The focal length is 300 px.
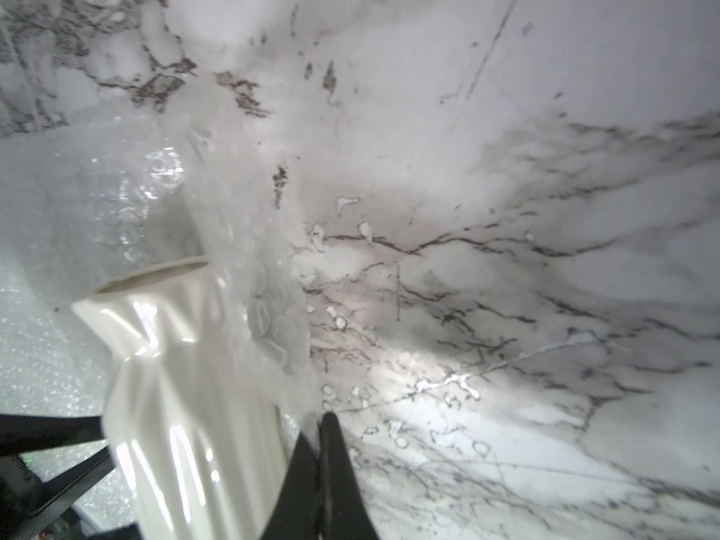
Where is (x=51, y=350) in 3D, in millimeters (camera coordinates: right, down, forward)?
(-236, 58, 204)

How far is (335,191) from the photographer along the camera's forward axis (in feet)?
0.345

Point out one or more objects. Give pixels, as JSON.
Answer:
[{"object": "bubble wrap", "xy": [256, 289]}, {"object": "slimmer vase", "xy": [180, 402]}]

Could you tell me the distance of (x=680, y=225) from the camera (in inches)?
3.27

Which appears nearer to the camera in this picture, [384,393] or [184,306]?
[184,306]

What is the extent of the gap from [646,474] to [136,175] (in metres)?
0.215

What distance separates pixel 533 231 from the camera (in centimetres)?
9.2

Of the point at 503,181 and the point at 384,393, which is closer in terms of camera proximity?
the point at 503,181

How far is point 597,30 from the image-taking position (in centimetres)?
7.7

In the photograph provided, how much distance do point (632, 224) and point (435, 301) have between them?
5.2cm

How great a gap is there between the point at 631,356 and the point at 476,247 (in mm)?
48

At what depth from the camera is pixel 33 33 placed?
12.8cm

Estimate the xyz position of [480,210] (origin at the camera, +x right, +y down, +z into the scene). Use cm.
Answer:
(3.5, -1.6, 9.4)

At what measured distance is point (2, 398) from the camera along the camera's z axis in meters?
0.269

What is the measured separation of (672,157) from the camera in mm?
80

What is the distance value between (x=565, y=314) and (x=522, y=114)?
0.175ft

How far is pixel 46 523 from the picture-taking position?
0.133 meters

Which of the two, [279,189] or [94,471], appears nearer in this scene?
[279,189]
